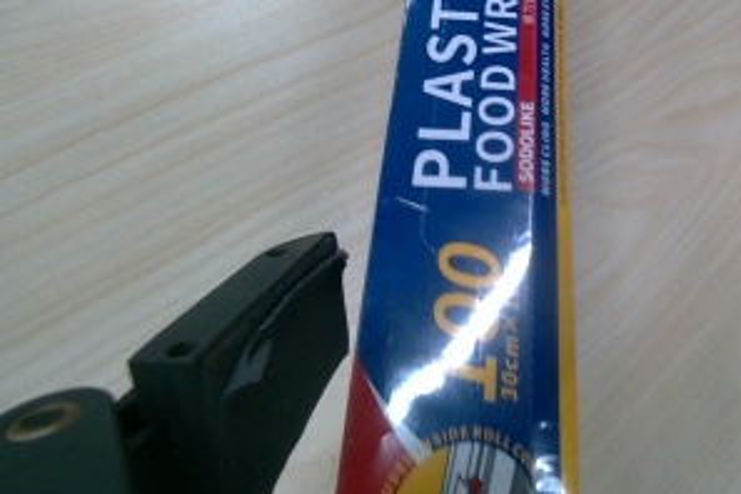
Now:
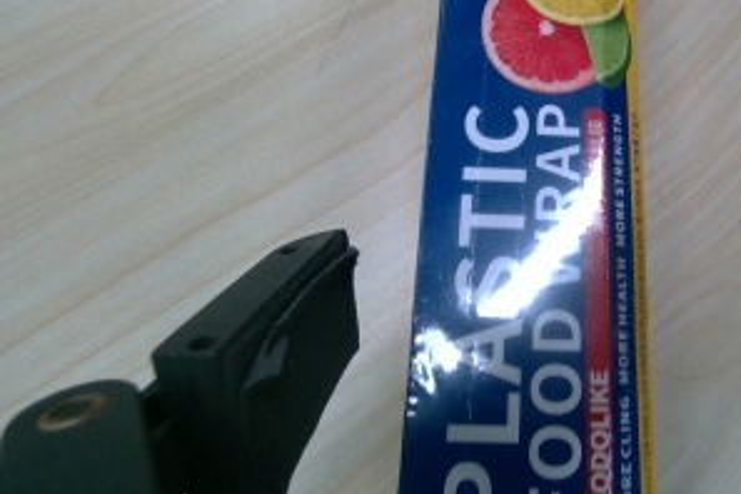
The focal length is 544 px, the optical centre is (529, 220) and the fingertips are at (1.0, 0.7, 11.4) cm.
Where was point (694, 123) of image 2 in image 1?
[620, 33]
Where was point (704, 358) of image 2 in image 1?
[628, 192]
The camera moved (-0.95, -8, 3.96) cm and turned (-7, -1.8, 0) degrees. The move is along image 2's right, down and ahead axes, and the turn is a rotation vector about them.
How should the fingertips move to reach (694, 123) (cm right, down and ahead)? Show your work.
Match in image 1: (620, 33)
Lens distortion: small
With the camera's turn undone = (620, 33) rotated by (7, 1.8, 0) degrees = (643, -46)
Disparity in y = -46 - 123 = -169 px
Pixels from centre = -46 - 220 = -266 px
Depth = (focal length * move down - pixels from centre * move ahead) / disparity = (544 * (-8) - (-266) * 3.96) / (-169) = (-4352 - (-1053.36)) / (-169) = -3298.64 / (-169) = 19.5 cm
Right of the camera = (x - centre x) * depth / focal length = (694 - 529) * 19.5 / 544 = 5.9 cm
Down from the camera = (y - centre y) * depth / focal length = (123 - 220) * 19.5 / 544 = -3.5 cm
From the fingertips = (right, down, depth) - fingertips = (5.9, -3.5, 19.5) - (1.0, 0.7, 11.4) = (4.9, -4.2, 8.1) cm
Between the fingers? no
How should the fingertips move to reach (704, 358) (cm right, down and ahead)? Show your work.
Match in image 1: (628, 192)
Lens distortion: small
With the camera's turn undone = (628, 192) rotated by (7, 1.8, 0) degrees = (647, 124)
Disparity in y = 124 - 358 = -234 px
Pixels from centre = 124 - 220 = -96 px
Depth = (focal length * move down - pixels from centre * move ahead) / disparity = (544 * (-8) - (-96) * 3.96) / (-234) = (-4352 - (-380.16)) / (-234) = -3971.84 / (-234) = 17.0 cm
Right of the camera = (x - centre x) * depth / focal length = (704 - 529) * 17.0 / 544 = 5.5 cm
Down from the camera = (y - centre y) * depth / focal length = (358 - 220) * 17.0 / 544 = 4.3 cm
From the fingertips = (right, down, depth) - fingertips = (5.5, 4.3, 17.0) - (1.0, 0.7, 11.4) = (4.5, 3.6, 5.6) cm
Between the fingers? no
